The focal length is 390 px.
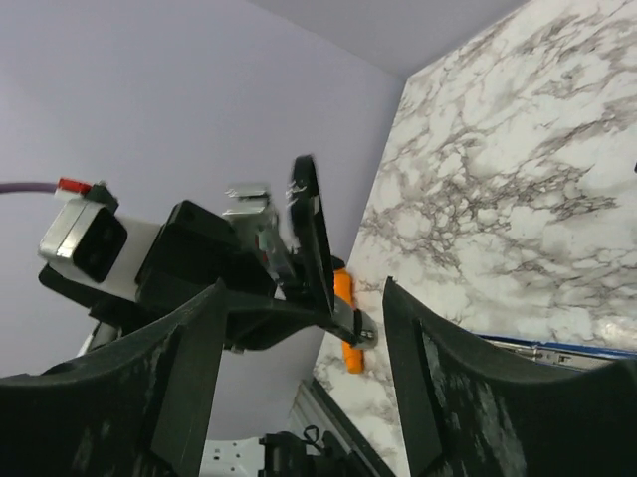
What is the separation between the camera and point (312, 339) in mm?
884

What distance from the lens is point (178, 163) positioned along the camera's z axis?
77.6 centimetres

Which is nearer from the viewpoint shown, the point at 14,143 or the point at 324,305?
the point at 324,305

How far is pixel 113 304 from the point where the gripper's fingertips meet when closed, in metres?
0.259

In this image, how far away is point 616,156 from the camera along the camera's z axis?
0.377 meters

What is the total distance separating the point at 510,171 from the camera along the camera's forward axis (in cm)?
50.3

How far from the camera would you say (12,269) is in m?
0.675

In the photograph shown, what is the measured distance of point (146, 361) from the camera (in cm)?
8.0

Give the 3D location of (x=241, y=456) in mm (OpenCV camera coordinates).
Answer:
(-113, 307, 550)

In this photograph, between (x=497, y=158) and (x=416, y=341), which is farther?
(x=497, y=158)

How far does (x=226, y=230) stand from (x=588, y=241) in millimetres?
340

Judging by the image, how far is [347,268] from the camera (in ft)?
2.814

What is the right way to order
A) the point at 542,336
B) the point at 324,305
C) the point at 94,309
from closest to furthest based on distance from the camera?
1. the point at 324,305
2. the point at 94,309
3. the point at 542,336

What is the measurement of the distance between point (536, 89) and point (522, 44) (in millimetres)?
105

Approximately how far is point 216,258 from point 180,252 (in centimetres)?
2.6

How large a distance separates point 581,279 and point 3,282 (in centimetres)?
85.6

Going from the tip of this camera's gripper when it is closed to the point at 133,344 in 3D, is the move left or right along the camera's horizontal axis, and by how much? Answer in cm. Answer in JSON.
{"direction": "left", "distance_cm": 3.7}

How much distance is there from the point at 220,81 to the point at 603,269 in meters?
0.729

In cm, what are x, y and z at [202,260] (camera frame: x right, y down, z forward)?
(-8.6, 1.5, 28.2)

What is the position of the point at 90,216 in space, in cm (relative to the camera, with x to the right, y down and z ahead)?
(-13.9, -1.5, 23.3)

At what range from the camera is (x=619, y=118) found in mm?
386

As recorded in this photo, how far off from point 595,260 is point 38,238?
0.825m

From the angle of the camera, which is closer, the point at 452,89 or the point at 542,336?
the point at 542,336

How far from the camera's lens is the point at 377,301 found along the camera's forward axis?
0.701 m

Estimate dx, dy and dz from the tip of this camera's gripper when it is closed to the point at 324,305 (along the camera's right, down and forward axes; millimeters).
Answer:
(8, 20, 93)

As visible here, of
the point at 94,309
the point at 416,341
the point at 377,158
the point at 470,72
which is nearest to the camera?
the point at 416,341

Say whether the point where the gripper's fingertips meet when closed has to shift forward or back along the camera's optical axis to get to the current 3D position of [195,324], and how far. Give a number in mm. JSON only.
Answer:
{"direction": "back", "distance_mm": 39}
